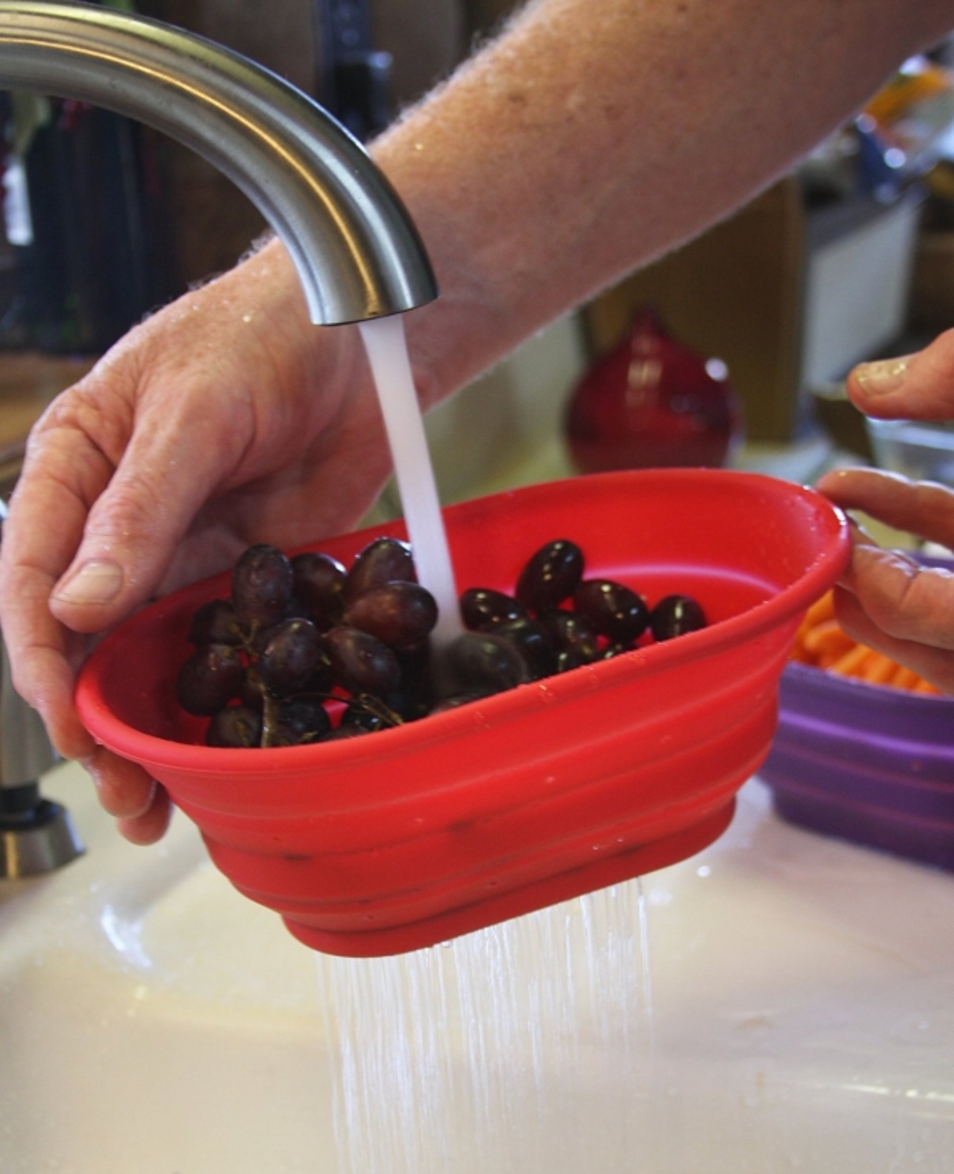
Input: Do you know how wide the wet grape at <395, 613> is?
Output: 0.019 m
Input: Camera-to-bunch of dark purple grapes at <382, 643> range?
Output: 0.579 m
Input: If you measured the bunch of dark purple grapes at <382, 643> with a tape, what would you get along its longest side?
Output: 0.152 m
Input: How far into the scene is the red silicone colander at <522, 743>, counting from the camera?
Output: 0.526 m
Input: Compute the depth of the wet grape at <395, 613> in camera coordinates.
Output: 0.578 m
